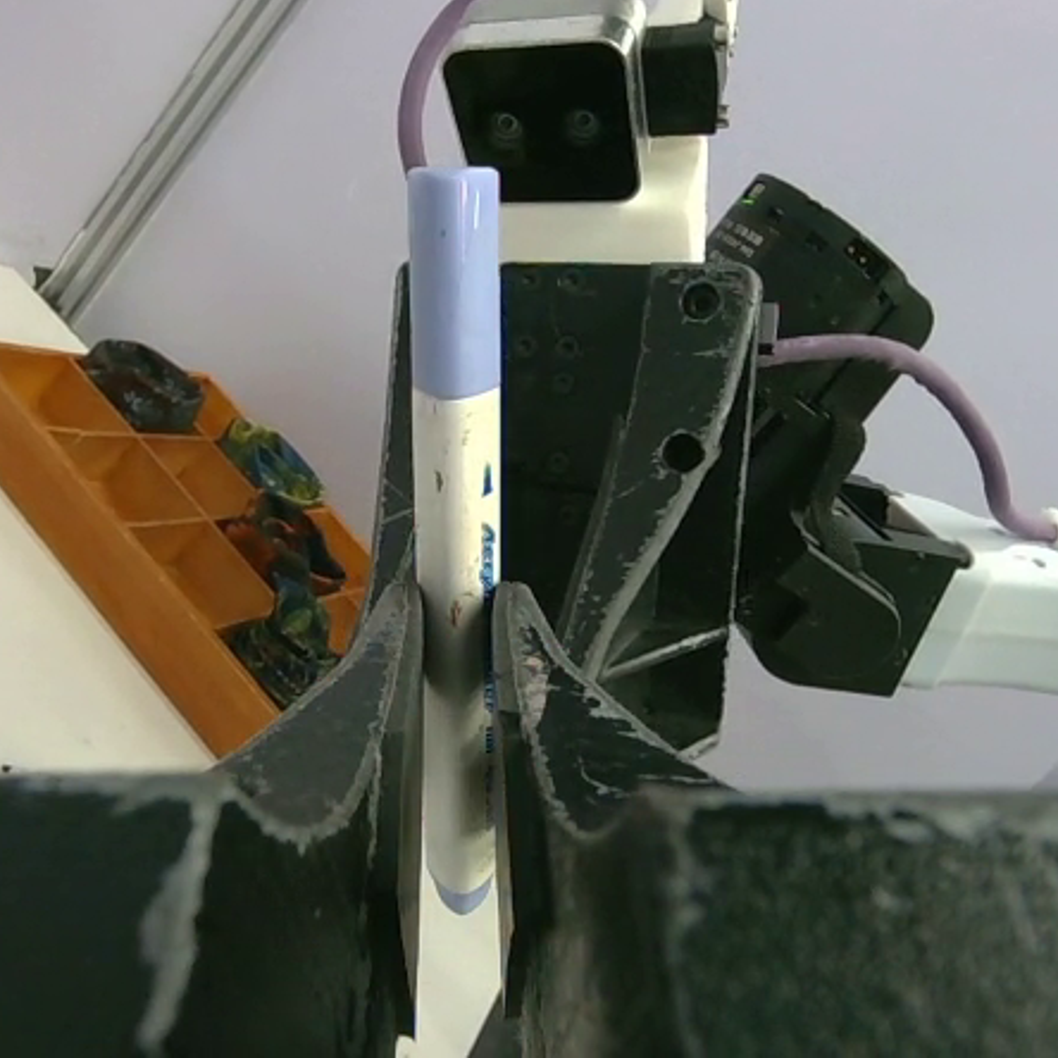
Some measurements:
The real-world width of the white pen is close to 1.2 cm.
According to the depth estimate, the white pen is 12.0 cm from the camera.
